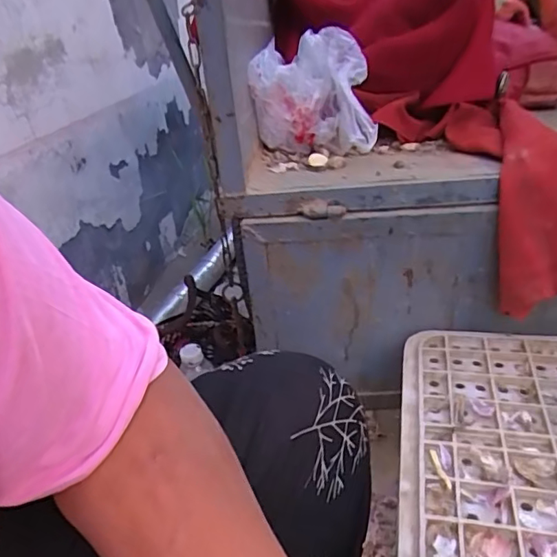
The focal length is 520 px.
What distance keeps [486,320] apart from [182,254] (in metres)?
0.881

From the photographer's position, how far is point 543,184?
54.2 cm

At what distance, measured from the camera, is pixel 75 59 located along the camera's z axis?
97.5 centimetres

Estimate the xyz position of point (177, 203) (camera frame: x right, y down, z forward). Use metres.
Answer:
(-0.259, -0.191, 1.339)

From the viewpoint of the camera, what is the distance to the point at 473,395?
1.758 ft

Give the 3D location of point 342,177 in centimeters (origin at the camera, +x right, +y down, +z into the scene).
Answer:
(7.4, -11.7, 60.8)

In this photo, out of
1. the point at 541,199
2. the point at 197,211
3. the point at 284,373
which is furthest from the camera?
the point at 197,211

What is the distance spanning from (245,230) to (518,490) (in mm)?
365

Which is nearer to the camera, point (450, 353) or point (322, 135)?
point (450, 353)

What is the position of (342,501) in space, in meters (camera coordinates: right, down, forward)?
(0.042, 0.147, 0.345)

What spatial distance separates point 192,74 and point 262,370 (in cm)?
39.6

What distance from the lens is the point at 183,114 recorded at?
1349 millimetres

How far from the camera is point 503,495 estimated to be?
16.94 inches

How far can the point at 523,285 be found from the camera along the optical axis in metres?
0.552

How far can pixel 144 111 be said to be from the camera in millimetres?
1236

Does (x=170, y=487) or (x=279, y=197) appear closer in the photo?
(x=170, y=487)

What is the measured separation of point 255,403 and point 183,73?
0.447 metres

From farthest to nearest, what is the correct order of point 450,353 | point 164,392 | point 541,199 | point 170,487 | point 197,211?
point 197,211 → point 450,353 → point 541,199 → point 164,392 → point 170,487

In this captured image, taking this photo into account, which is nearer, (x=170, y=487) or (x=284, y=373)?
(x=170, y=487)

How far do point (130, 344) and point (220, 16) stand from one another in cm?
37.9

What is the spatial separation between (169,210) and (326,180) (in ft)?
2.582

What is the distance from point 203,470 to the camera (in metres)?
0.265

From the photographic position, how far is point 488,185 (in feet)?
1.840
